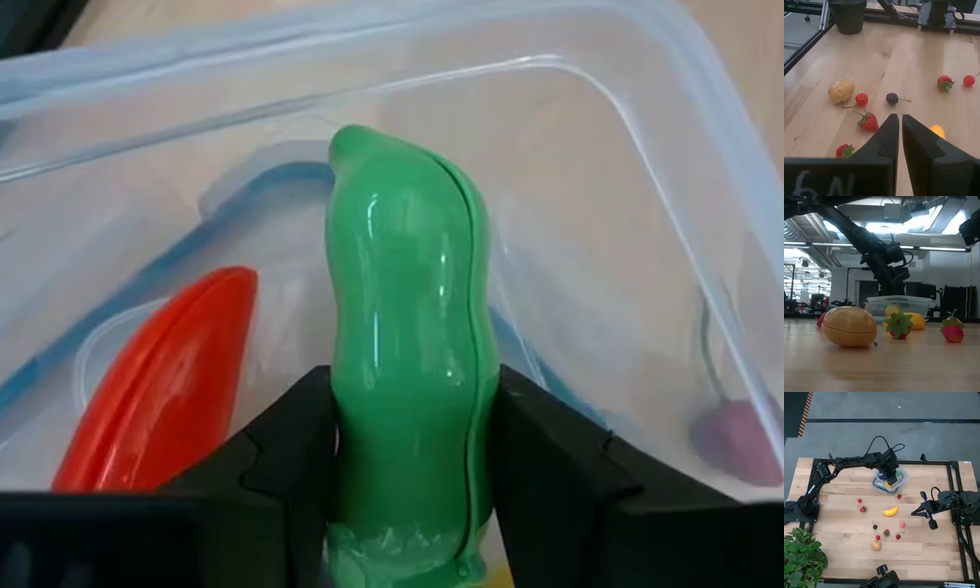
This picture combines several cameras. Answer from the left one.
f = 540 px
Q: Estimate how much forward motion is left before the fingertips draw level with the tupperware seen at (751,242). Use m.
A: 0.089 metres
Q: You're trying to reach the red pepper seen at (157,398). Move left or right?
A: Left
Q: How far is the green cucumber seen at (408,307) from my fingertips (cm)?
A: 3.4 centimetres
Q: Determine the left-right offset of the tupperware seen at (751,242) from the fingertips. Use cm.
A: 13.0 centimetres to the right
